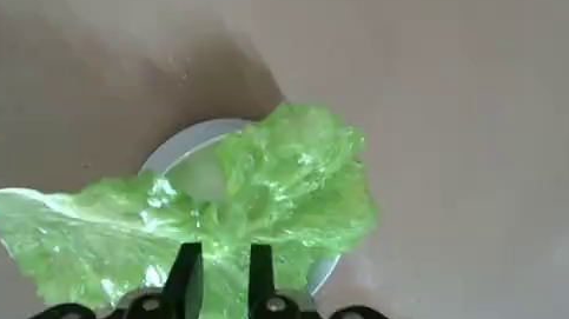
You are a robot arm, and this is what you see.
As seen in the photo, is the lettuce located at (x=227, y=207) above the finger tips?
Yes.
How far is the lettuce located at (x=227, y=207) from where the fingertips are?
22 millimeters.
